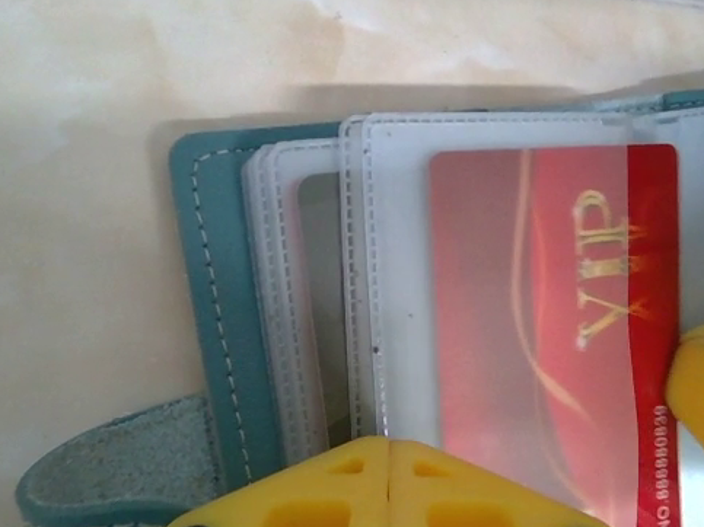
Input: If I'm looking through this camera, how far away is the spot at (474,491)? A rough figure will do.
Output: Its depth is about 7 centimeters.
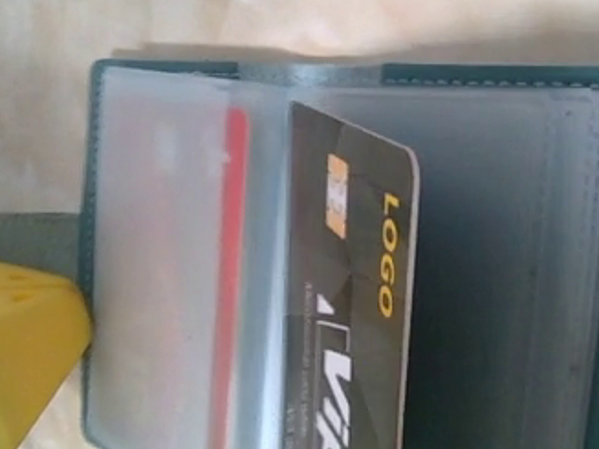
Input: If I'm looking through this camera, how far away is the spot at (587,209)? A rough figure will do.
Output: Its depth is about 9 centimeters.
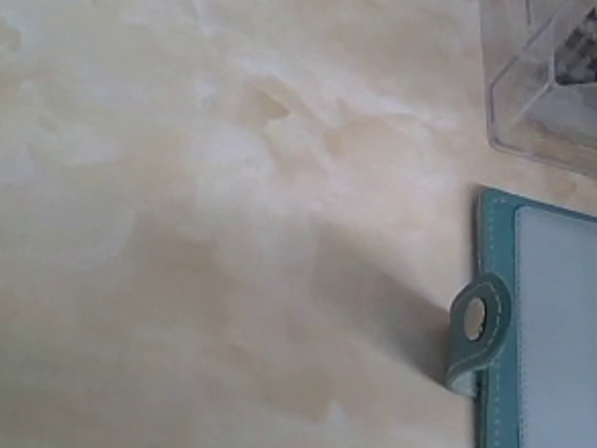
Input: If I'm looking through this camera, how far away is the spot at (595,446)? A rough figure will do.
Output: Its depth is about 21 centimeters.
